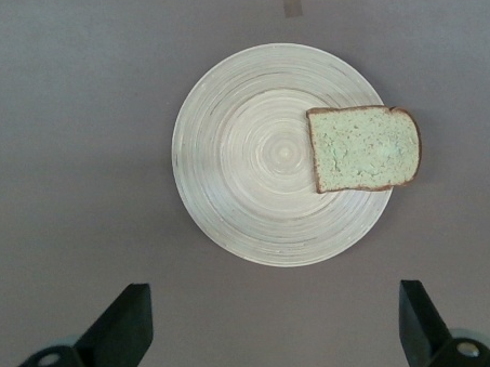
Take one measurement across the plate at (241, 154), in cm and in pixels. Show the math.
Physical span ≈ 29.9 cm
Edge pixels: (268, 45), (290, 265)
Apparent span = √((290 - 268)² + (265 - 45)²) = 221 px
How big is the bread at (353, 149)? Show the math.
Physical span ≈ 14.0 cm
Edge pixels: (312, 151), (420, 146)
Apparent span = √((420 - 312)² + (151 - 146)²) = 108 px
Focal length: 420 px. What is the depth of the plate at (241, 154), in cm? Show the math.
Distance from the camera = focal length × physical span / apparent span = 420 × 29.9 / 221 = 56.8 cm
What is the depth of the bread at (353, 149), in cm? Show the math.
Distance from the camera = focal length × physical span / apparent span = 420 × 14.0 / 108 = 54.4 cm
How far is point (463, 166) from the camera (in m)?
0.589
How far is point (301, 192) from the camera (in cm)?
59.3
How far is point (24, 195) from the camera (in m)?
0.616
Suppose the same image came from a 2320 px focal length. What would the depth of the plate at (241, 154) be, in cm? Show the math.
Distance from the camera = focal length × physical span / apparent span = 2320 × 29.9 / 221 = 313.9 cm
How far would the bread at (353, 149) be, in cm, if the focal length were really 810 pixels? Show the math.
Distance from the camera = focal length × physical span / apparent span = 810 × 14.0 / 108 = 105.0 cm
